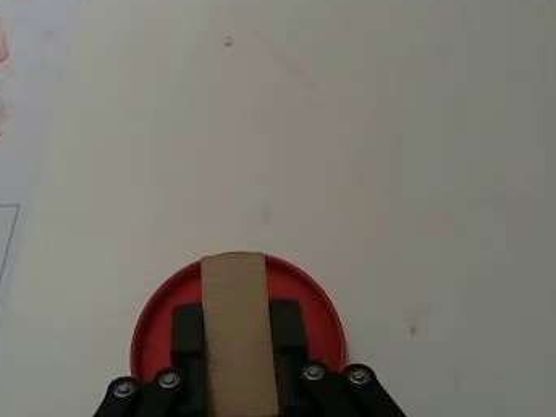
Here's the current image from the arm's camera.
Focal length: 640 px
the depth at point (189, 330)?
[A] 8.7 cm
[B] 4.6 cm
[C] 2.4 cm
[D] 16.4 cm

[D]

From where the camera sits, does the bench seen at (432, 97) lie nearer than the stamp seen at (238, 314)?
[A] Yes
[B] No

[B]

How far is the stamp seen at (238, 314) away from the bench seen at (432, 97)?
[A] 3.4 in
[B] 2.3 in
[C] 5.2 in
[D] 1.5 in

[C]

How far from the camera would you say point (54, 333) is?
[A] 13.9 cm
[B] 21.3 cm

[B]

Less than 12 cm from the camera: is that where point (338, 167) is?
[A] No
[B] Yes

[A]

